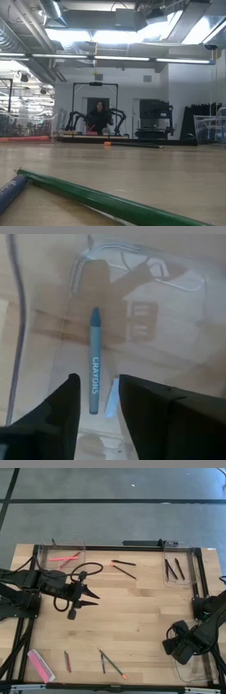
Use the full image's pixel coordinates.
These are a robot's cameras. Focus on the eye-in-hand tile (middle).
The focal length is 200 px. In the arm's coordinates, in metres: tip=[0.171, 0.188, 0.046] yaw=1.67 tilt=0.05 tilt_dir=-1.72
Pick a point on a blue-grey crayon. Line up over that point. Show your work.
Blue-grey crayon: pixel (95, 362)
Spot straight below the gripper: (101, 347)
Offset right in the image: about -0.004 m
Offset up in the image: about -0.012 m
Image right, in the arm's axes = (cos(yaw), sin(yaw)) = (cos(1.67), sin(1.67)) = (-0.099, 0.995)
Image up, in the arm's axes = (-sin(yaw), cos(yaw)) = (-0.995, -0.099)
Move = offset right * image right + offset up * image up = -0.004 * (-0.099, 0.995) + (-0.012) * (-0.995, -0.099) = (0.012, -0.003) m
Target = tip + move = (0.171, 0.188) + (0.012, -0.003) = (0.183, 0.185) m
Distance to move = sqrt(0.012^2 + (-0.003)^2) = 0.012 m
Lined up before moving (within 0.02 m)? 0.012 < 0.02, so yes
